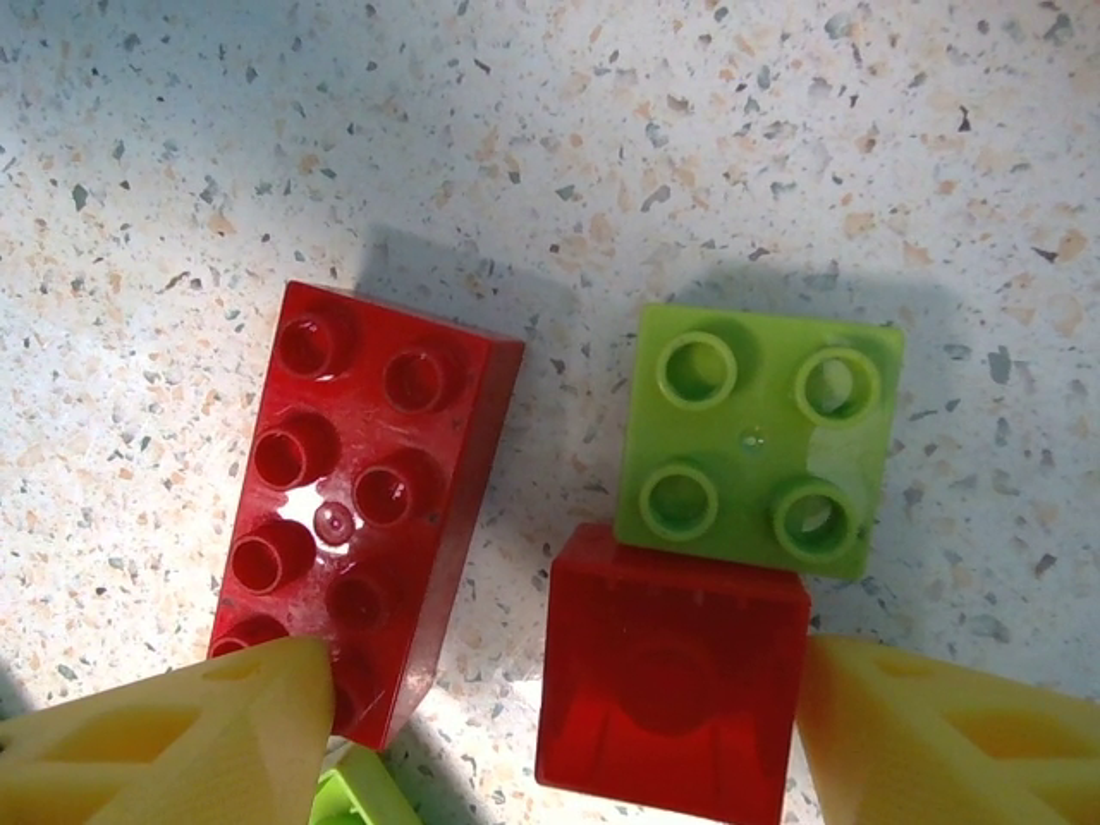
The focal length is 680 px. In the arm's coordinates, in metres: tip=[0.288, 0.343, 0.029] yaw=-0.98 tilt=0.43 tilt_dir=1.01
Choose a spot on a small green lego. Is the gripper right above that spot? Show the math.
Small green lego: pixel (356, 791)
Going straight down, the gripper lands at: (562, 669)
Gap right in the image ≈ -0.035 m
Gap up in the image ≈ -0.025 m
Image right, in the arm's axes = (cos(yaw), sin(yaw)) = (cos(-0.98), sin(-0.98)) = (0.557, -0.830)
Image up, in the arm's axes = (-sin(yaw), cos(yaw)) = (0.830, 0.557)
Move = gap right · image right + gap up · image up = -0.035 · (0.557, -0.830) + (-0.025) · (0.830, 0.557) = (-0.040, 0.015) m
Goal = tip + move = (0.288, 0.343) + (-0.040, 0.015) = (0.248, 0.358) m
Length of the move = √((-0.040)² + 0.015²) = 0.043 m
Lined up (within 0.02 m)? 0.043 ≥ 0.02, so no
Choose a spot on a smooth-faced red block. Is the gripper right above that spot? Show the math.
Smooth-faced red block: pixel (674, 652)
Going straight down, the gripper lands at: (562, 669)
Gap right in the image ≈ 0.016 m
Gap up in the image ≈ 0.005 m
Image right, in the arm's axes = (cos(yaw), sin(yaw)) = (cos(-0.98), sin(-0.98)) = (0.557, -0.830)
Image up, in the arm's axes = (-sin(yaw), cos(yaw)) = (0.830, 0.557)
Move = gap right · image right + gap up · image up = 0.016 · (0.557, -0.830) + 0.005 · (0.830, 0.557) = (0.013, -0.010) m
Goal = tip + move = (0.288, 0.343) + (0.013, -0.010) = (0.301, 0.333) m
Length of the move = √(0.013² + (-0.010)²) = 0.016 m
Lined up (within 0.02 m)? 0.016 < 0.02, so yes
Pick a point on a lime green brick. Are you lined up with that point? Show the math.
Lime green brick: pixel (762, 413)
Going straight down, the gripper lands at: (562, 669)
Gap right in the image ≈ 0.025 m
Gap up in the image ≈ 0.036 m
Image right, in the arm's axes = (cos(yaw), sin(yaw)) = (cos(-0.98), sin(-0.98)) = (0.557, -0.830)
Image up, in the arm's axes = (-sin(yaw), cos(yaw)) = (0.830, 0.557)
Move = gap right · image right + gap up · image up = 0.025 · (0.557, -0.830) + 0.036 · (0.830, 0.557) = (0.044, -0.001) m
Goal = tip + move = (0.288, 0.343) + (0.044, -0.001) = (0.332, 0.342) m
Length of the move = √(0.044² + (-0.001)²) = 0.044 m
Lined up (within 0.02 m)? 0.044 ≥ 0.02, so no
